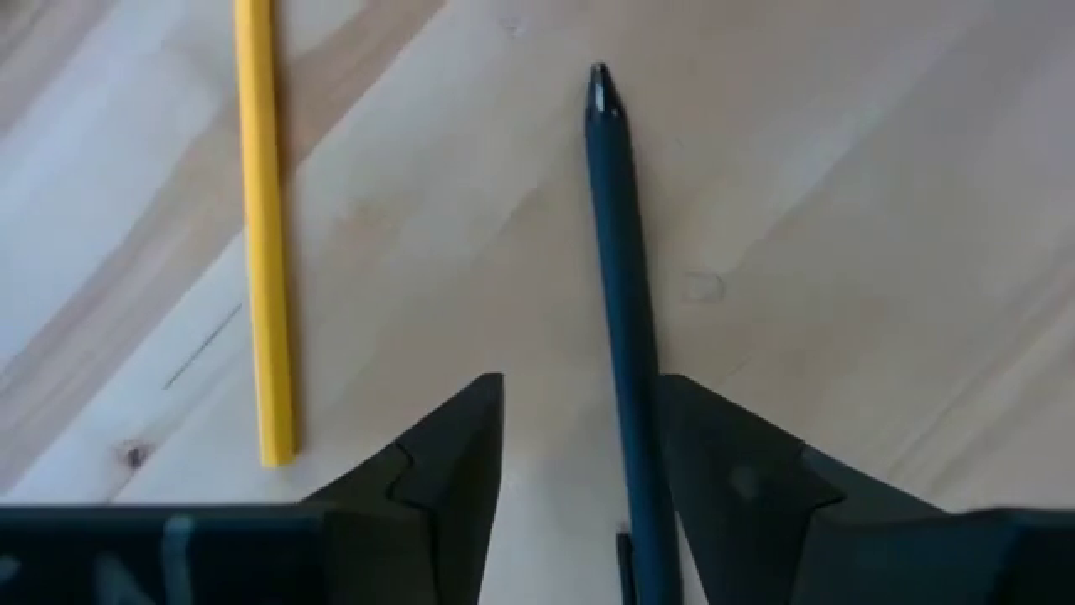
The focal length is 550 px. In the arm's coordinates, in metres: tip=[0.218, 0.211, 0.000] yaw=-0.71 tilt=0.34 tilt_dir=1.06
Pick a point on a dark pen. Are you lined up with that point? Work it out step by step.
Dark pen: at (620, 252)
Spot straight below the gripper: (590, 392)
Offset right in the picture ≈ 0.007 m
Offset up in the picture ≈ 0.031 m
Picture right, in the arm's axes = (cos(yaw), sin(yaw)) = (cos(-0.71), sin(-0.71)) = (0.758, -0.652)
Picture up, in the arm's axes = (-sin(yaw), cos(yaw)) = (0.652, 0.758)
Move = offset right * picture right + offset up * picture up = 0.007 * (0.758, -0.652) + 0.031 * (0.652, 0.758) = (0.026, 0.019) m
Goal = tip + move = (0.218, 0.211) + (0.026, 0.019) = (0.244, 0.230) m
Distance to move = sqrt(0.026^2 + 0.019^2) = 0.032 m
Lined up (within 0.02 m)? 0.032 >= 0.02, so no
